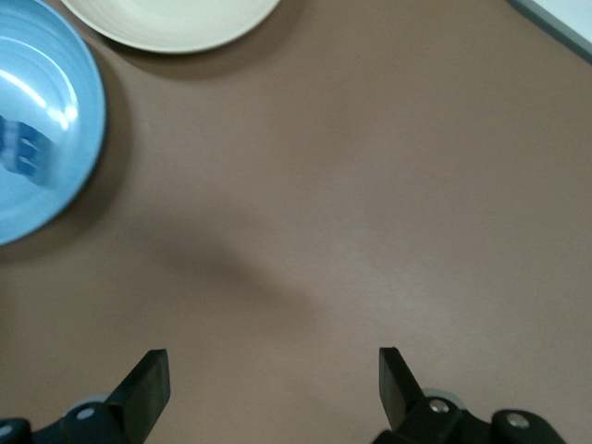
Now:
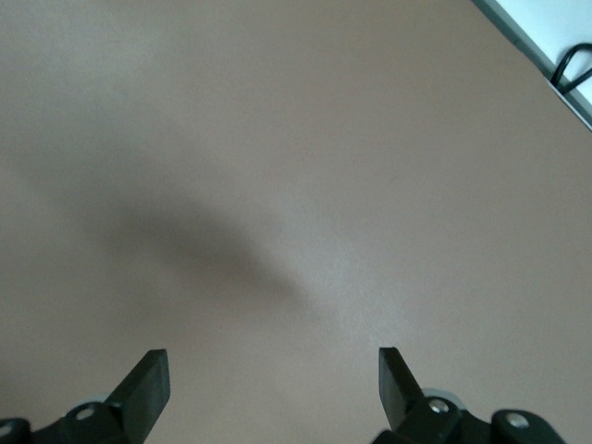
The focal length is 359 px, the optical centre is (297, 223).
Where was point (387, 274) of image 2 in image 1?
[574, 345]
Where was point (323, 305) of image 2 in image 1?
[523, 384]
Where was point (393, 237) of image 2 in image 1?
[573, 310]
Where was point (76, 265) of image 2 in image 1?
[308, 390]
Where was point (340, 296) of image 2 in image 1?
[537, 373]
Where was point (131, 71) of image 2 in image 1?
[320, 207]
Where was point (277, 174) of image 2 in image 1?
[461, 274]
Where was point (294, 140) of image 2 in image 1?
[470, 240]
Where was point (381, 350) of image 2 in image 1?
on the gripper
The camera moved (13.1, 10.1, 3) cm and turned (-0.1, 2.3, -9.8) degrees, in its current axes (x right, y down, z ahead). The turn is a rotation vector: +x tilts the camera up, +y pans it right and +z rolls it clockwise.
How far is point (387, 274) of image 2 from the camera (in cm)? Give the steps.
Match in image 1: (574, 345)
Lens distortion: small
With the camera's turn undone = (574, 345) rotated by (0.1, -2.3, 9.8) degrees = (528, 384)
Parallax in x = 528 - 387 = 141 px
Pixels from centre = 528 - 297 = 231 px
Depth = (focal length * move right - pixels from centre * move ahead) / parallax = (359 * 13.1 - 231 * 3) / 141 = (4702.9 - 693) / 141 = 4009.9 / 141 = 28.4 cm
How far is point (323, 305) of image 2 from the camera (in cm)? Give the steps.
Match in image 1: (523, 384)
Lens distortion: small
With the camera's turn undone = (523, 384) rotated by (0.1, -2.3, 9.8) degrees = (474, 414)
Parallax in x = 474 - 323 = 151 px
Pixels from centre = 474 - 297 = 177 px
Depth = (focal length * move right - pixels from centre * move ahead) / parallax = (359 * 13.1 - 177 * 3) / 151 = (4702.9 - 531) / 151 = 4171.9 / 151 = 27.6 cm
